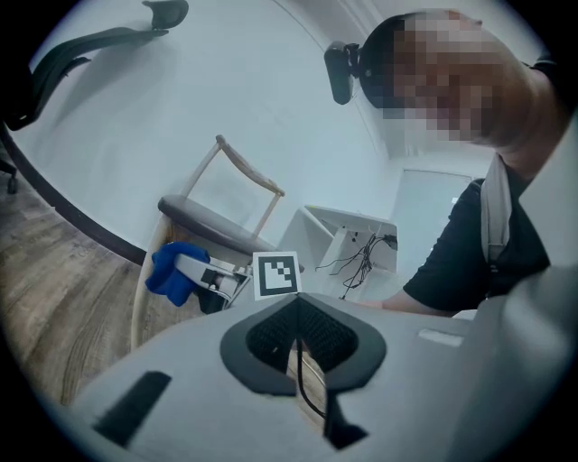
The camera's distance to the point at column 176, row 245 comes out to 17.0 cm.
In the depth comparison of the point at column 255, row 223 and the point at column 197, row 175, the closer one is the point at column 197, row 175.
Between the point at column 402, row 276 and the point at column 396, row 264, the one lying at greater depth is the point at column 402, row 276.
In terms of distance to the camera, between the point at column 191, row 135 and the point at column 308, row 270 the larger belongs to the point at column 308, row 270.
Measured in 3D, the distance from the point at column 255, row 223 to the point at column 402, row 276 is 162.8 cm.
